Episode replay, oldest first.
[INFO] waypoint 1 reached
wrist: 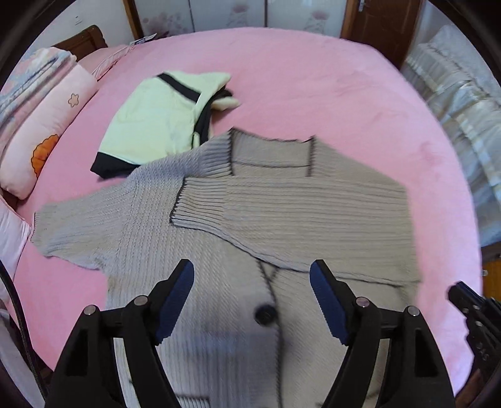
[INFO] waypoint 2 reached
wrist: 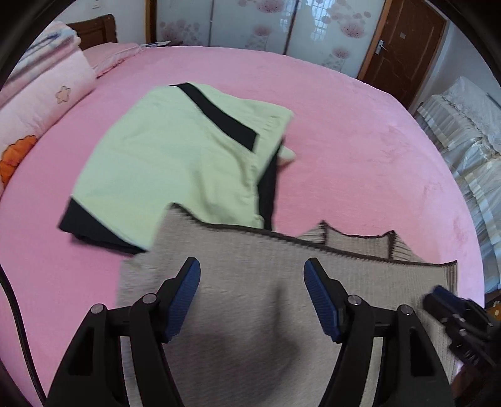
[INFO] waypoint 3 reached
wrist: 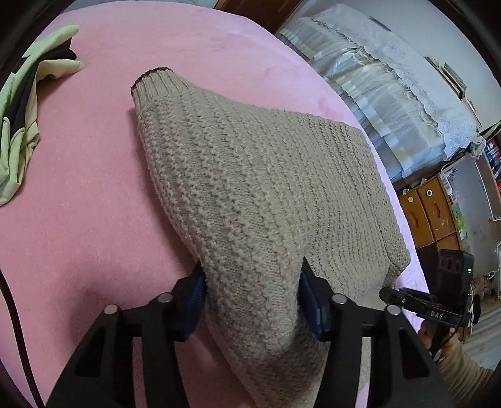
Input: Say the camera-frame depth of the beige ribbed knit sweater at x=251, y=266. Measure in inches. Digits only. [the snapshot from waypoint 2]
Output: 6.5
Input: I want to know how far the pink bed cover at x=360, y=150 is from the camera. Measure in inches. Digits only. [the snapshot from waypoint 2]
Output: 14.0
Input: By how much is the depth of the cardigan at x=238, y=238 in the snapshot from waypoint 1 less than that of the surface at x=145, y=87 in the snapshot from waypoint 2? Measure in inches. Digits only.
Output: 7.2
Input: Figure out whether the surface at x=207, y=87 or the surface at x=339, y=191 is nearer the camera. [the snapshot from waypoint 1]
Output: surface at x=339, y=191
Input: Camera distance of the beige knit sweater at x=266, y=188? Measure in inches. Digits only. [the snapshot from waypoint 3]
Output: 4.6
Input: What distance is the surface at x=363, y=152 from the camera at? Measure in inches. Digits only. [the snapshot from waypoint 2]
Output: 13.9
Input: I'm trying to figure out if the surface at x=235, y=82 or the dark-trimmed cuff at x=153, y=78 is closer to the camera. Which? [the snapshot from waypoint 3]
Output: dark-trimmed cuff at x=153, y=78
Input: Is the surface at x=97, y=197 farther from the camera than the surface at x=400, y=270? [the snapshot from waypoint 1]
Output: Yep
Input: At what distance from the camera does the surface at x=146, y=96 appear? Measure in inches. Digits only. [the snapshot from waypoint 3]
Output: 4.9
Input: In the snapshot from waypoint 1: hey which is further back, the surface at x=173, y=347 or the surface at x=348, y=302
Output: surface at x=173, y=347
